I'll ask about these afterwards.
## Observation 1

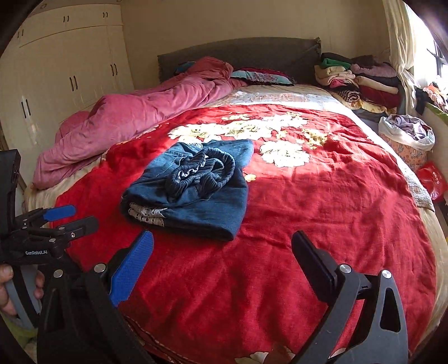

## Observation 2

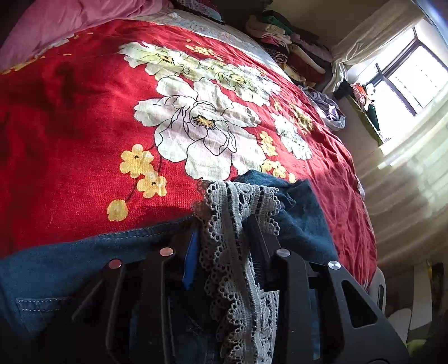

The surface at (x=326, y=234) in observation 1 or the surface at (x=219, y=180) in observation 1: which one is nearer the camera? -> The surface at (x=326, y=234) in observation 1.
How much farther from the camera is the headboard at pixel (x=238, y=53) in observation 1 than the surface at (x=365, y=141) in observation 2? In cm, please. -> 40.7 centimeters.
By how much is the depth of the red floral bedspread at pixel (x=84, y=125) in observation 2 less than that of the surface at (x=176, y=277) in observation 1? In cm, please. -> 6.9 centimeters.
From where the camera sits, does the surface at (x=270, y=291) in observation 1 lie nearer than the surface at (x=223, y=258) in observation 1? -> Yes.
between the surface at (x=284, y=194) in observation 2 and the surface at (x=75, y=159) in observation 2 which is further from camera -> The surface at (x=284, y=194) in observation 2.
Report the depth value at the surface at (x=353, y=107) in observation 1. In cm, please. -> Roughly 108.4 centimeters.
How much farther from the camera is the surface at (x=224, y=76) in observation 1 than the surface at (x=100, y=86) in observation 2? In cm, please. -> 121.0 centimeters.
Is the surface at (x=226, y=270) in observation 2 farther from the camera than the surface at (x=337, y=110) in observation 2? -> No.
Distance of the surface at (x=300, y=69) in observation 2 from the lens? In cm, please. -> Roughly 133.9 centimeters.
